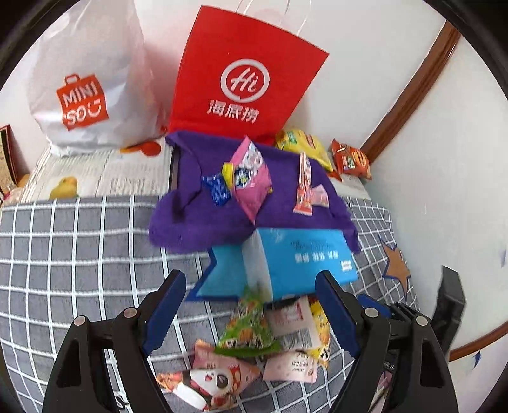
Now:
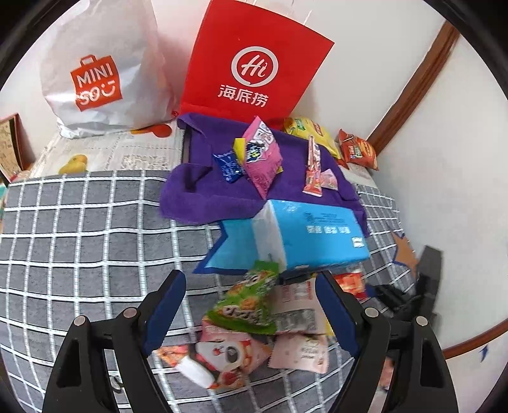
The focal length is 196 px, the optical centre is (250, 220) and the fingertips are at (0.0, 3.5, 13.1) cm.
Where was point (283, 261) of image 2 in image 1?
[270, 292]
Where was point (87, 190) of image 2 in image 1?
[78, 217]
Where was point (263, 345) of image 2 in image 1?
[252, 367]
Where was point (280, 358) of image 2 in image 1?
[273, 372]
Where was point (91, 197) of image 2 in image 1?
[83, 225]
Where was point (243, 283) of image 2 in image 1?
[235, 316]
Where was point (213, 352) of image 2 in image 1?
[205, 378]
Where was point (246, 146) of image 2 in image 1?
[234, 172]
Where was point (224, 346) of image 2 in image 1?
[215, 374]
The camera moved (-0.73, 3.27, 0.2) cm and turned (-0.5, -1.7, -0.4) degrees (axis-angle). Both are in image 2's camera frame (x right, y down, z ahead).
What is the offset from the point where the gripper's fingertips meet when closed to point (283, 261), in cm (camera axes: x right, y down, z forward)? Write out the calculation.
Match in image 1: (270, 292)
Lens distortion: too large to triangulate
Depth by eye ≈ 19.7 cm
Right of the camera ≈ 3.4 cm
Down from the camera ≈ 4.3 cm
Offset = (right, down, depth) − fingertips = (3.4, 4.3, 19.7) − (0.0, 3.5, 13.1) = (3.4, 0.8, 6.6) cm
If I closed now, would that point be between the fingertips? no
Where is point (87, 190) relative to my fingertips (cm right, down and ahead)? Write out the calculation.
Match in image 1: (78, 217)
Lens distortion: too large to triangulate
Depth by eye ≈ 19.1 cm
Right of the camera ≈ -21.6 cm
Down from the camera ≈ -4.0 cm
Offset = (right, down, depth) − fingertips = (-21.6, -4.0, 19.1) − (0.0, 3.5, 13.1) = (-21.6, -7.5, 6.0) cm
If I closed now, would that point be between the fingertips? no
